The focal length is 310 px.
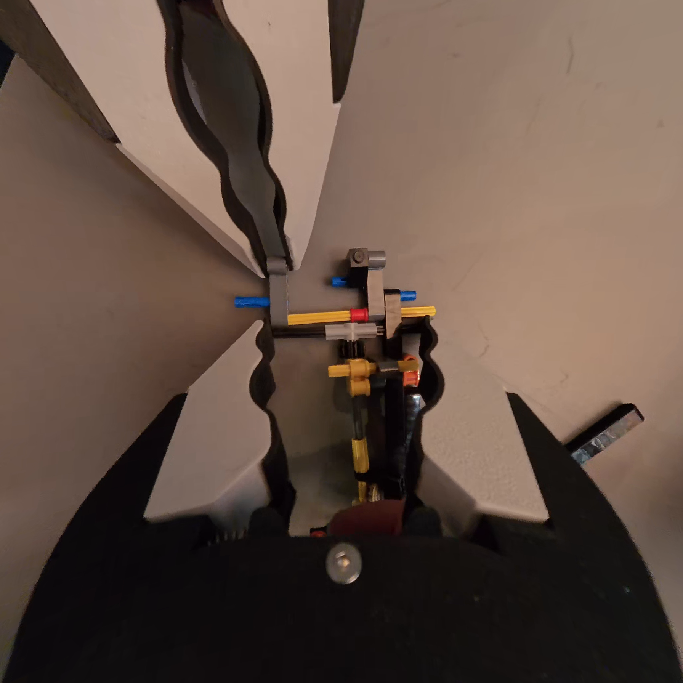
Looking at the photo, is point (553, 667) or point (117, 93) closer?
point (553, 667)

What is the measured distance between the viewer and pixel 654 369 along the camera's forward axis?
0.490 ft

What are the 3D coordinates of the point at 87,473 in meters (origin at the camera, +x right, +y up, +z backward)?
(-0.133, -0.069, -0.162)

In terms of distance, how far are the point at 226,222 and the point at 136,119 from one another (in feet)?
0.110

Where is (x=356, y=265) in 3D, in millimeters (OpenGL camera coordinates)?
(7, 33, -134)

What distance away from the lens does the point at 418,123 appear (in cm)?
14.9

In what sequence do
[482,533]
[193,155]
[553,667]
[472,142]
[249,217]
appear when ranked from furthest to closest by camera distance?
[472,142] → [249,217] → [193,155] → [482,533] → [553,667]

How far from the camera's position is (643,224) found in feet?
0.481

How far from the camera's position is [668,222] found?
0.146 metres

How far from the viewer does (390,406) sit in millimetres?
140

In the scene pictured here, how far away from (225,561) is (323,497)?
0.394 ft

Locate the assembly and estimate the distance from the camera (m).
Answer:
(361, 380), 0.130 m

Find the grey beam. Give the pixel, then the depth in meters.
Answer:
(278, 297), 0.142 meters

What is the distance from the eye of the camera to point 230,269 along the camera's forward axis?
0.510 feet

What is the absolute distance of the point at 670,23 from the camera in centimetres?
14.2

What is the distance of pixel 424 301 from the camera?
15.3cm

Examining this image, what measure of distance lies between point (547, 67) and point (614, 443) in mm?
185

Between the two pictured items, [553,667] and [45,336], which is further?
[45,336]

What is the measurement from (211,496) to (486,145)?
0.590ft
